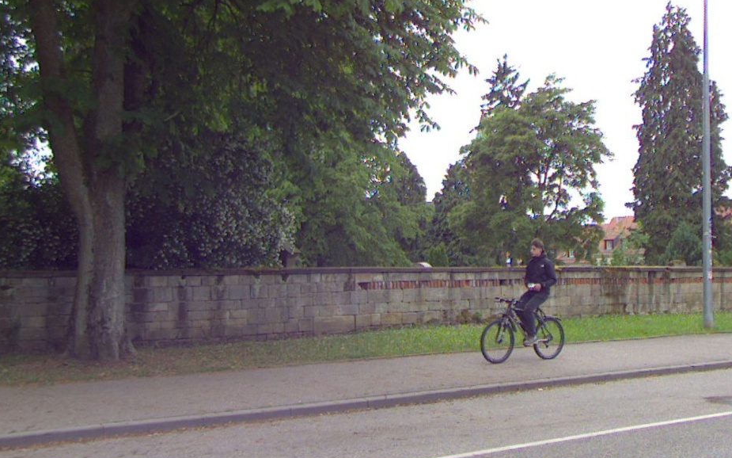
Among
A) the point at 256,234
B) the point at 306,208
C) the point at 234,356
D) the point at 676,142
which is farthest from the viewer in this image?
the point at 676,142

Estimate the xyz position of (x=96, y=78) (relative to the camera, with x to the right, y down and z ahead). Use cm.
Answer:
(-414, -223, 1212)

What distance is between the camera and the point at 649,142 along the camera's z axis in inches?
2180

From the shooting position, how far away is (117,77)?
12.4 metres

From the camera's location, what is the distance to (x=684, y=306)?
22.2m

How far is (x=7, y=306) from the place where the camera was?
42.5 ft

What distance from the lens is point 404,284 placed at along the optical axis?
16951mm

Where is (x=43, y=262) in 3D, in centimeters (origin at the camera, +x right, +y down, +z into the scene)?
(-560, 57, 1365)

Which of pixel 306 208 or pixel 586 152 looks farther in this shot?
pixel 586 152

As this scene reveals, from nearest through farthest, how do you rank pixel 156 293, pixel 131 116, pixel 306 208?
pixel 131 116, pixel 156 293, pixel 306 208

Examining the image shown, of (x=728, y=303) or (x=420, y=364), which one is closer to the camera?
(x=420, y=364)

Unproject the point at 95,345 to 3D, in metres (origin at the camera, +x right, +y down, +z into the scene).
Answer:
(-4.01, 1.67, 11.65)

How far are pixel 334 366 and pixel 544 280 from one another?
3.85m

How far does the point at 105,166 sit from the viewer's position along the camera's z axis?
12019 mm

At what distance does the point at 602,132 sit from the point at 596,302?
39.5 meters

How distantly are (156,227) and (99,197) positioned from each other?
9.68 feet

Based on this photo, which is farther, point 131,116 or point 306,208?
point 306,208

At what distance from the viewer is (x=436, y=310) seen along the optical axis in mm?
17436

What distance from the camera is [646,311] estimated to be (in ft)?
66.6

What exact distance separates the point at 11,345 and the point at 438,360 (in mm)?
7026

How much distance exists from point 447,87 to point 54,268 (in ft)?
24.3

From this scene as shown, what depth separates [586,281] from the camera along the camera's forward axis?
2017 cm

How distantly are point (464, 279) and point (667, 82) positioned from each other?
42070 millimetres
